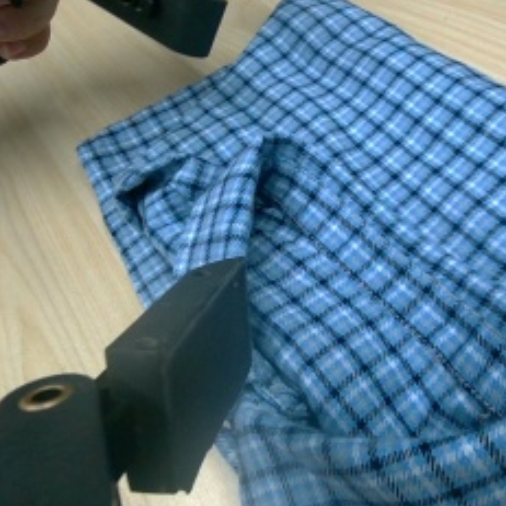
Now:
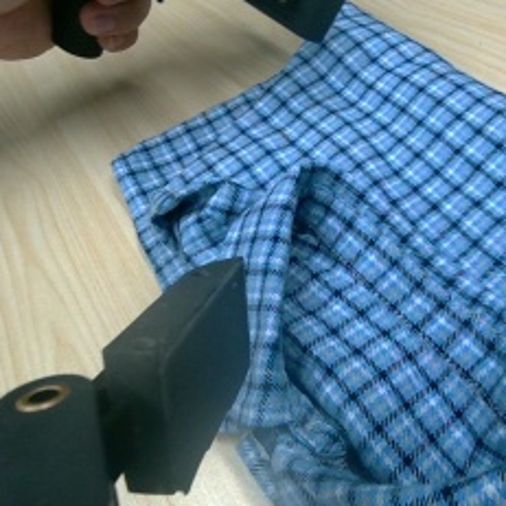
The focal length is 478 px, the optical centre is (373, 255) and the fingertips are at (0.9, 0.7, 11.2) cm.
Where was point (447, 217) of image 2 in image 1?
[407, 186]
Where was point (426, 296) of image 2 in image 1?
[386, 263]
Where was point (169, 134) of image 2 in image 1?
[135, 119]
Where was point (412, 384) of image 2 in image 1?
[372, 348]
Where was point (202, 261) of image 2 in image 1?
[167, 236]
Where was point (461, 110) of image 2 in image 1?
[420, 81]
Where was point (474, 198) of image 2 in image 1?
[433, 165]
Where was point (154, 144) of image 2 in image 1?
[120, 128]
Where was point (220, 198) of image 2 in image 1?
[185, 172]
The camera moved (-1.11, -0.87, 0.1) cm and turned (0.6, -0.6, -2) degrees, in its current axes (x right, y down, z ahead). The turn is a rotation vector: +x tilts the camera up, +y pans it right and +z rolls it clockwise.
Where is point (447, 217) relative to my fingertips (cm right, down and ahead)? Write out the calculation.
Match in image 1: (407, 186)
Lens distortion: small
Without the rotation = (407, 186) rotated by (-0.6, 0.6, 2) degrees = (414, 192)
Disparity in x = 414 − 447 = -33 px
Pixels from centre = 414 − 373 = 41 px
Depth = (focal length × move right − pixels from centre × move ahead) ÷ disparity = (478 × (-1.11) − 41 × 0.1) ÷ (-33) = (-530.58 − 4.1) ÷ (-33) = -534.68 ÷ (-33) = 16.2 cm
Right of the camera = (x − centre x) × depth ÷ focal length = (447 − 373) × 16.2 ÷ 478 = 2.5 cm
Down from the camera = (y − centre y) × depth ÷ focal length = (217 − 255) × 16.2 ÷ 478 = -1.3 cm
Offset = (right, down, depth) − fingertips = (2.5, -1.3, 16.2) − (0.9, 0.7, 11.2) = (1.6, -2.0, 5.0) cm
Between the fingers? no
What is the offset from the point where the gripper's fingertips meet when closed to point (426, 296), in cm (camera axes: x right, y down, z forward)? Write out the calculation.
Match in image 1: (386, 263)
Lens distortion: small
Without the rotation = (386, 263) rotated by (-0.6, 0.6, 2) degrees = (391, 269)
Disparity in x = 391 − 426 = -35 px
Pixels from centre = 391 − 373 = 18 px
Depth = (focal length × move right − pixels from centre × move ahead) ÷ disparity = (478 × (-1.11) − 18 × 0.1) ÷ (-35) = (-530.58 − 1.8) ÷ (-35) = -532.38 ÷ (-35) = 15.2 cm
Right of the camera = (x − centre x) × depth ÷ focal length = (426 − 373) × 15.2 ÷ 478 = 1.7 cm
Down from the camera = (y − centre y) × depth ÷ focal length = (296 − 255) × 15.2 ÷ 478 = 1.3 cm
Offset = (right, down, depth) − fingertips = (1.7, 1.3, 15.2) − (0.9, 0.7, 11.2) = (0.8, 0.6, 4.0) cm
Between the fingers? no
